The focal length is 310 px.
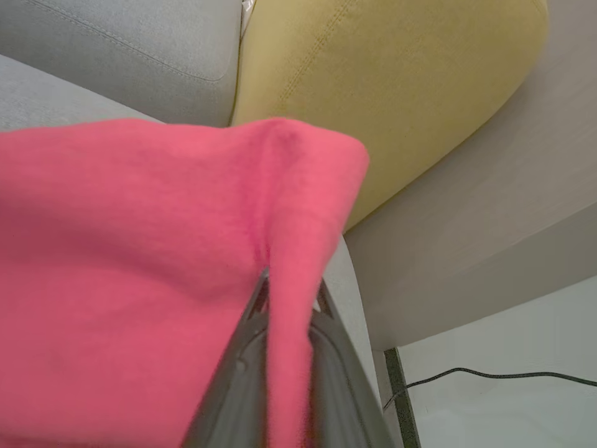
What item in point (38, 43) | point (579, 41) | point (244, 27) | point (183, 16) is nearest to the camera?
point (38, 43)

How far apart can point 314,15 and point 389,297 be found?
438mm

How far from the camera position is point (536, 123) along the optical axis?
427 mm

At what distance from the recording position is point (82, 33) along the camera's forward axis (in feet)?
1.242

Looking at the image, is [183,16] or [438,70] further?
[183,16]

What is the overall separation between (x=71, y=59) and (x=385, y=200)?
0.517 meters

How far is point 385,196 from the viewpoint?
1.877 feet

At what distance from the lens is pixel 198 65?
1.558 feet

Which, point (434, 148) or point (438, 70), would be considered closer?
point (438, 70)

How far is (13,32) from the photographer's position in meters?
0.349

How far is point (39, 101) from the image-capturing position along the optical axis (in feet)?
0.803

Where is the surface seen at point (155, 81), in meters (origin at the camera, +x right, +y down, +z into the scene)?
(-0.200, -0.198, 0.433)

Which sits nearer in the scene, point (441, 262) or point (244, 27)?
point (441, 262)

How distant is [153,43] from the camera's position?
1.414 ft

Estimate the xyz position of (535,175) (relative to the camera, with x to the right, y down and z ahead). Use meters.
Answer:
(0.311, -0.064, 0.411)

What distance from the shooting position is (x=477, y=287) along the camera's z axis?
0.498m

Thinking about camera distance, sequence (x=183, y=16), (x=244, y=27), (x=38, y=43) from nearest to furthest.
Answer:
(x=38, y=43)
(x=183, y=16)
(x=244, y=27)

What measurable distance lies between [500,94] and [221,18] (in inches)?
19.46

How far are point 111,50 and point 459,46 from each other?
431mm

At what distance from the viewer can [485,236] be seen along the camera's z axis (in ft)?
1.457

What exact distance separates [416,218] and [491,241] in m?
0.129

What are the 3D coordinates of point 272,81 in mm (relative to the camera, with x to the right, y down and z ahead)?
(-35, -192, 426)

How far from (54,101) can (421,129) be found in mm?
435
